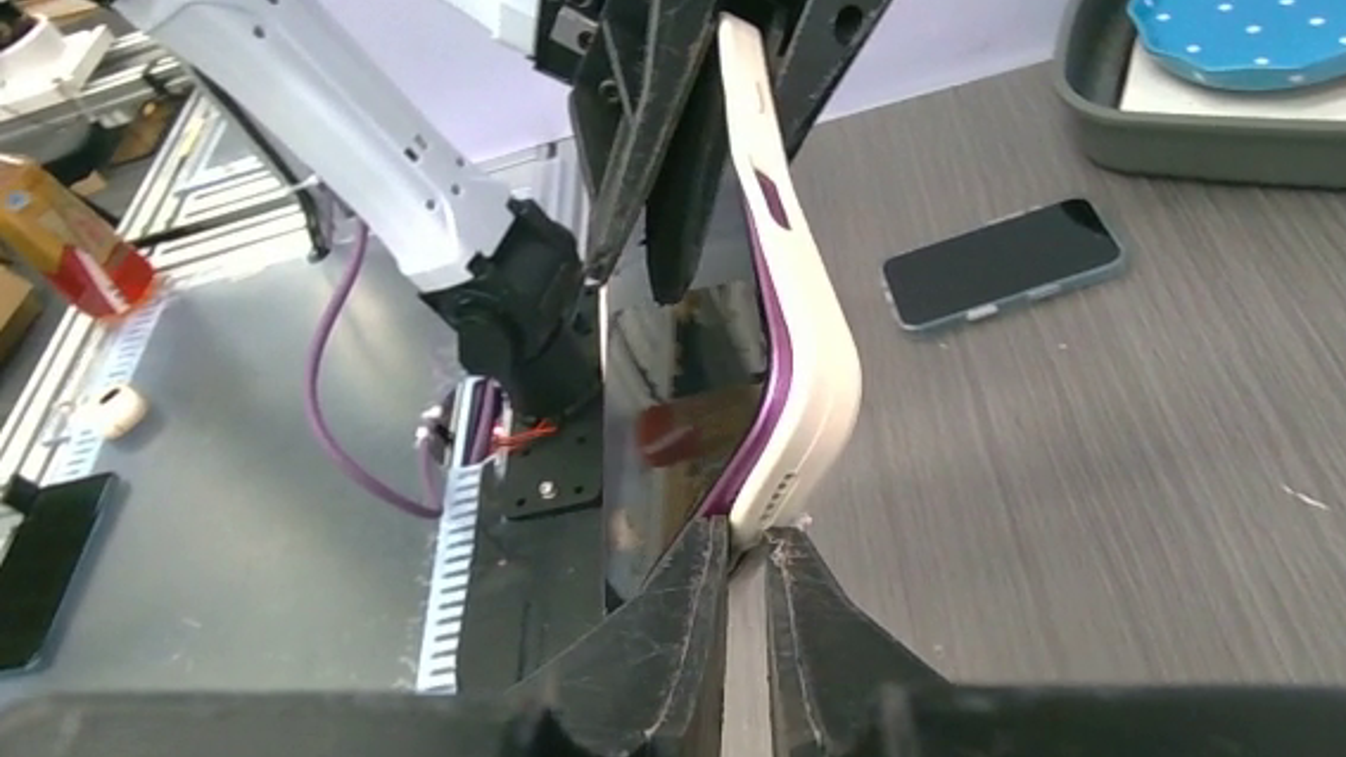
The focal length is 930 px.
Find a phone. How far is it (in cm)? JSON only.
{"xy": [1057, 247], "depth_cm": 60.8}
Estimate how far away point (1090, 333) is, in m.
0.568
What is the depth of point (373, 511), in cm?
63.6
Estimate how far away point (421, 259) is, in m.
0.512
